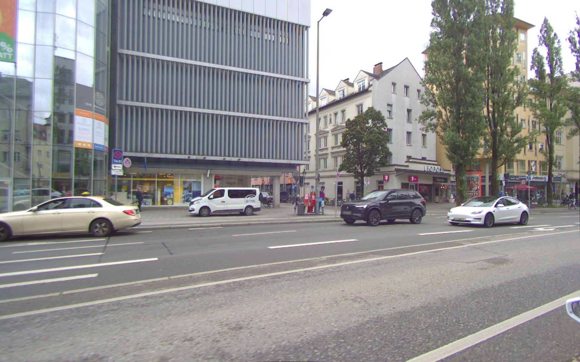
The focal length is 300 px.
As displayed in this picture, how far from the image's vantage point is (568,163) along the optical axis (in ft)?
150

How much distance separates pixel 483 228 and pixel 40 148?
25.2 metres

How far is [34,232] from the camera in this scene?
1004cm

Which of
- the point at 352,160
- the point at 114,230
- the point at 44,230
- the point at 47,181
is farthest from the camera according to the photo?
the point at 352,160

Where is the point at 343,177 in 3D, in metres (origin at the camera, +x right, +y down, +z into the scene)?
(7.48, -0.83, 43.82)

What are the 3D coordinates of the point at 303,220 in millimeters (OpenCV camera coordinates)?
(609, 1947, 16216)

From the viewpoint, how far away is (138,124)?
24750 mm

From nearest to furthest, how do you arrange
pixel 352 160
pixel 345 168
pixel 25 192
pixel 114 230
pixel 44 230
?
pixel 44 230 < pixel 114 230 < pixel 25 192 < pixel 352 160 < pixel 345 168

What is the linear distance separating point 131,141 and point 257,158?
1049 centimetres

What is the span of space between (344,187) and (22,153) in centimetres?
5968

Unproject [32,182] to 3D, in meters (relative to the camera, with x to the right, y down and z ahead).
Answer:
(-15.17, -0.02, 17.35)

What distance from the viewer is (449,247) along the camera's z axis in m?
7.22

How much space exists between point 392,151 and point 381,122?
7.48m

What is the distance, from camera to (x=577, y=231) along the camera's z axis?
10278mm

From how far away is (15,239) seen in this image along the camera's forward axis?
1016 cm

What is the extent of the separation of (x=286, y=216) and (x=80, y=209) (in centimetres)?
1083

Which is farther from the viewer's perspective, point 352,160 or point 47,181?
point 352,160

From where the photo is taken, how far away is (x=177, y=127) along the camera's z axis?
82.7 feet

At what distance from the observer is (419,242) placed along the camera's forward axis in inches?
342

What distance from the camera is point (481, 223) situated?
1387 cm

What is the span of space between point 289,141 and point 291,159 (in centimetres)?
196

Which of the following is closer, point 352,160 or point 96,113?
point 96,113

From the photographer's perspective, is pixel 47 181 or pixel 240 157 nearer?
pixel 47 181
